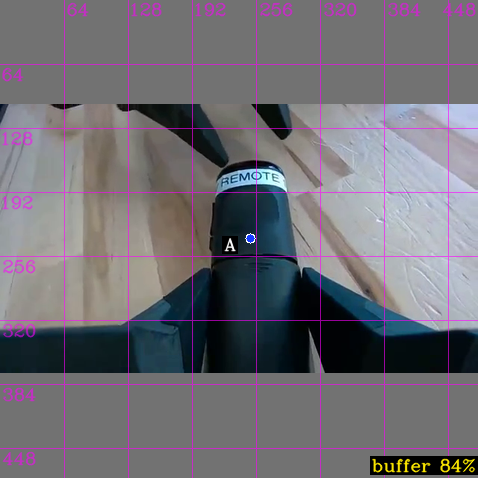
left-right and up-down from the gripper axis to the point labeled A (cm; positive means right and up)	(-0.6, 2.0)
